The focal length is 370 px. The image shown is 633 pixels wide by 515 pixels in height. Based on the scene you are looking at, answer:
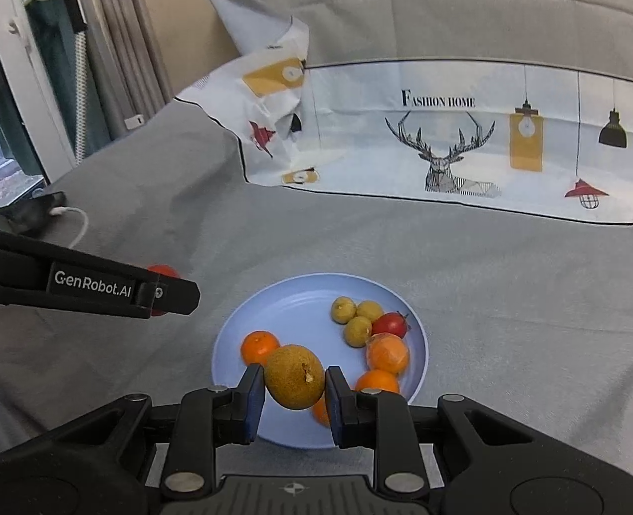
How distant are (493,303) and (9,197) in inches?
108.53

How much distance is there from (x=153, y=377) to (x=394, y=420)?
331mm

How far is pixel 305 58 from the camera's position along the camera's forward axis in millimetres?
587

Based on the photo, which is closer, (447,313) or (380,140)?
(447,313)

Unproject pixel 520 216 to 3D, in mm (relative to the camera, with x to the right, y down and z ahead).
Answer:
(289, -63, 473)

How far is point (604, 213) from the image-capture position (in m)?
0.434

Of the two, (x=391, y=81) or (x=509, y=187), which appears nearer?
(x=509, y=187)

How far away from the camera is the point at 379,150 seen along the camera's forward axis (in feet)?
2.118

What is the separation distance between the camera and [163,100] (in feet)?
3.175

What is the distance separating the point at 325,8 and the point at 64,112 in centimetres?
75.3

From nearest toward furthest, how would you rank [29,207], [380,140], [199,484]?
[199,484]
[29,207]
[380,140]

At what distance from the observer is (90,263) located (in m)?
0.102

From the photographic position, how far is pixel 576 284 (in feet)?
1.181

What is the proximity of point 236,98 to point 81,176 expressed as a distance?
0.980 feet

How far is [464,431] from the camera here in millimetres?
71

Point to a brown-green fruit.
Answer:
(295, 376)

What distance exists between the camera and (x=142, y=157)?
437mm

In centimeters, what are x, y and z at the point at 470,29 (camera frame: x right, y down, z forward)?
(25.3, -37.2, 48.7)
